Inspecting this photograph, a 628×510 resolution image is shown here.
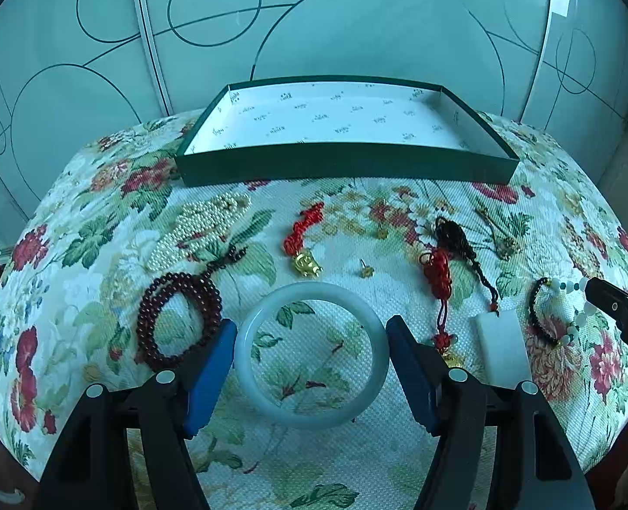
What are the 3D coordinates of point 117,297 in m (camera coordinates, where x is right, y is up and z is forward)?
(-0.147, -0.032, 0.158)

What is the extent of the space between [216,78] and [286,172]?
0.975 feet

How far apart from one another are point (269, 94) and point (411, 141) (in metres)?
0.219

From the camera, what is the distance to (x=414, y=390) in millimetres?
78

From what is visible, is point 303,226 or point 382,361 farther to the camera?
point 303,226

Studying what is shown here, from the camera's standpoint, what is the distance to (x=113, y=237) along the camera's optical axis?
0.636 feet

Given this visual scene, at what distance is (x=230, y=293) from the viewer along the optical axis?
161 mm

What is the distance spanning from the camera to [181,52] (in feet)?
0.988

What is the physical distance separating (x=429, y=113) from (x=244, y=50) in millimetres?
302

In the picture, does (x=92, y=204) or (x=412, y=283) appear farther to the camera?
(x=92, y=204)

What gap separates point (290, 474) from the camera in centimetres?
9.8

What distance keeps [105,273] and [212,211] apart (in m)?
0.108

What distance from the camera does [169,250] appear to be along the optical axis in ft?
0.583

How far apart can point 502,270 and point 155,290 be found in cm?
24.8

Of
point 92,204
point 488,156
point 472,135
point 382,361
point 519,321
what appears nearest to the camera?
point 382,361

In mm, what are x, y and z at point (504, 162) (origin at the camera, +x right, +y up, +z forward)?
(187, 91, 202)

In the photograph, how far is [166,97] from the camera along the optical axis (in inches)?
14.18

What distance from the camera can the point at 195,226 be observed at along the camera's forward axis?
190 millimetres

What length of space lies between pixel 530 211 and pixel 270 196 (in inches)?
10.18

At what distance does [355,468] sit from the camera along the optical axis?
3.92 inches

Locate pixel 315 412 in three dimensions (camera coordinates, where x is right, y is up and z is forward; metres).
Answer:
(0.001, -0.080, 0.118)

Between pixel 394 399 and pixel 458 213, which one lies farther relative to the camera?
pixel 458 213

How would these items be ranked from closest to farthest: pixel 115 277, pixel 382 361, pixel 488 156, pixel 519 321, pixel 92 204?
1. pixel 382 361
2. pixel 519 321
3. pixel 115 277
4. pixel 488 156
5. pixel 92 204
